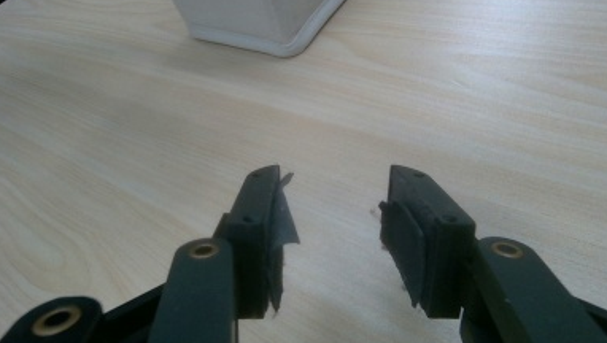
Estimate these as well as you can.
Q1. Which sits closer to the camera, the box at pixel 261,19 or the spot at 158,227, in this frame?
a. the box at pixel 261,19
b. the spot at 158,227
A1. b. the spot at 158,227

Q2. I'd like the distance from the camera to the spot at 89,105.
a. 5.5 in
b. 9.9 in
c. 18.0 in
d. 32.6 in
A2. b. 9.9 in

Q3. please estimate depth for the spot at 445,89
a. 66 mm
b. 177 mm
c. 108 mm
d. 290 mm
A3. b. 177 mm

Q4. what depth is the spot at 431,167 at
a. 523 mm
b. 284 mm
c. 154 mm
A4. c. 154 mm

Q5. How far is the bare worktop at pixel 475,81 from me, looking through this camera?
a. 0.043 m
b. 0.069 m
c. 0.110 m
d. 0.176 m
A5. d. 0.176 m

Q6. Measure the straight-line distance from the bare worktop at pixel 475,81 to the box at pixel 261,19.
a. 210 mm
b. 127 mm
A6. b. 127 mm

